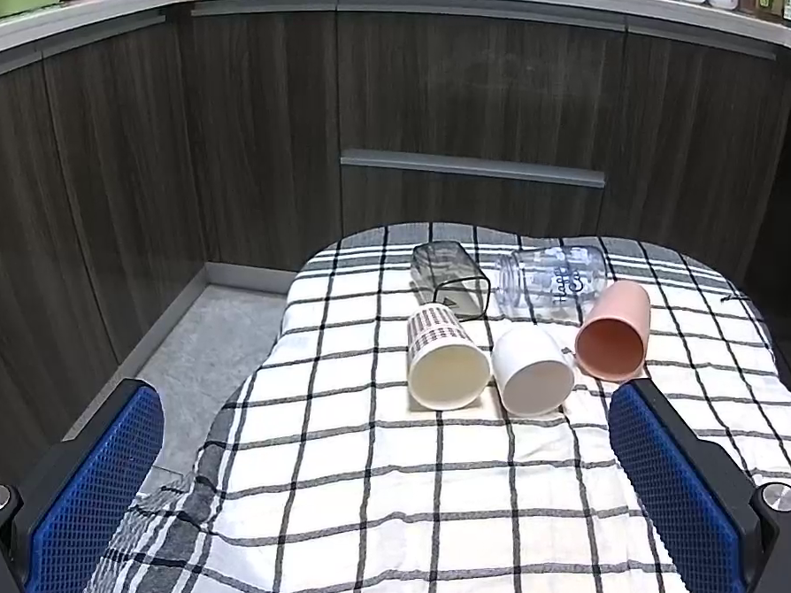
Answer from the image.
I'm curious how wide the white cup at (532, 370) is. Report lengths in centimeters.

Measured across, the white cup at (532, 370) comes to 6.9 centimeters.

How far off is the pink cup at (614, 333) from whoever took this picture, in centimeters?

The camera is separated from the pink cup at (614, 333) by 51.5 centimeters.

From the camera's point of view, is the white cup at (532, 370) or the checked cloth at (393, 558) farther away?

Seen from the camera, of the checked cloth at (393, 558) and the white cup at (532, 370) the further one is the white cup.

